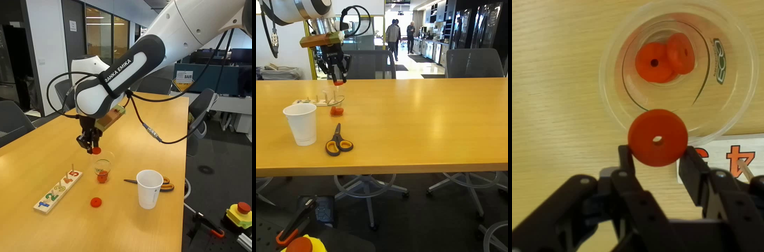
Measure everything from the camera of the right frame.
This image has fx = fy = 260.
- Which has the lower depth value, point (581, 132) or the orange circle at (657, 127)? Format: JSON
- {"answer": "orange circle at (657, 127)"}
- Measure how far point (702, 97) and the orange circle at (657, 127) are from each other. Answer in inches. Format: JSON
- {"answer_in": 5.3}
- camera to point (630, 213) distance pls
Answer in inches. Format: JSON
- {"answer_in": 3.6}
- camera to point (528, 106) distance pls
Answer in inches. Format: JSON
- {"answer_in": 11.1}
- Which is farther out, point (662, 199) or point (702, 97)? Format: JSON
- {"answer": "point (662, 199)"}
- Need depth of point (730, 169) from the camera. Answer in inches. Format: JSON
- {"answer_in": 11.7}
- Q: distance between point (752, 127) and point (528, 106)? Answer in inches. Format: JSON
- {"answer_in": 9.7}
- In this picture, how far from the camera is point (752, 127)? Answer in inches. Format: JSON
- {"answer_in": 11.3}
